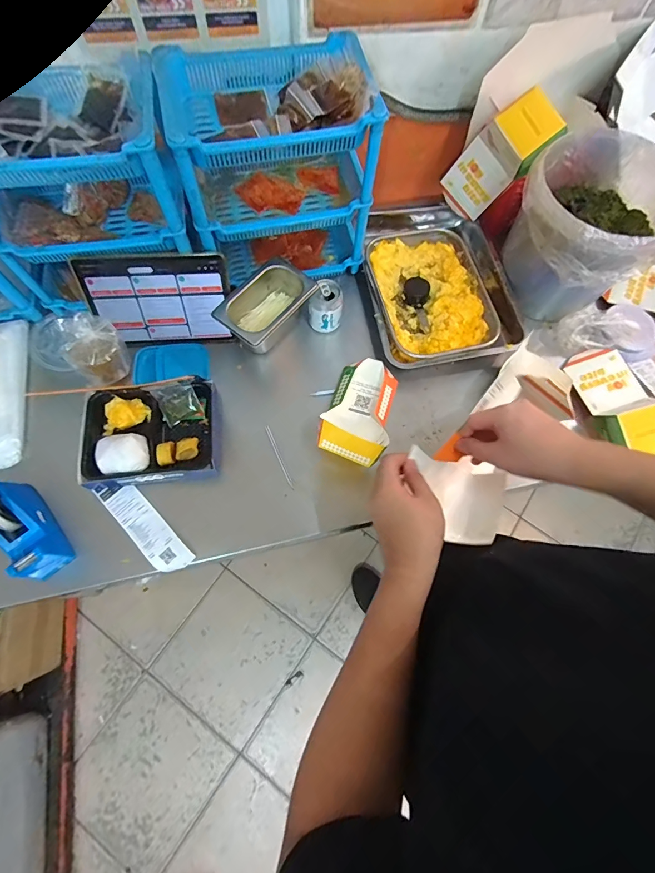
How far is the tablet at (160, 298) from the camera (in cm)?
71.8
